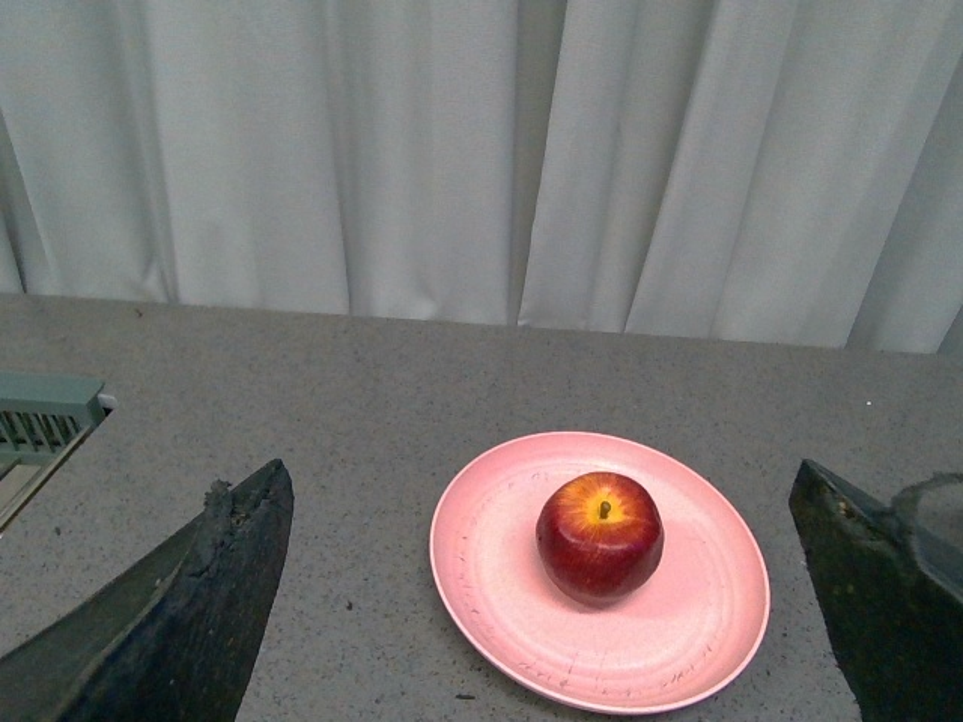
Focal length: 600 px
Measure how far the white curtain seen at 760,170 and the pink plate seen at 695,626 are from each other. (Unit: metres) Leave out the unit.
0.456
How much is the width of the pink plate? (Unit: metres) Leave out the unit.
0.221
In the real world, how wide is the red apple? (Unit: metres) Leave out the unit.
0.078
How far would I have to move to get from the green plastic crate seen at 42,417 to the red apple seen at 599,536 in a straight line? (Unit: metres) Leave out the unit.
0.533
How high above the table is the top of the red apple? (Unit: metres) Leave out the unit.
0.078
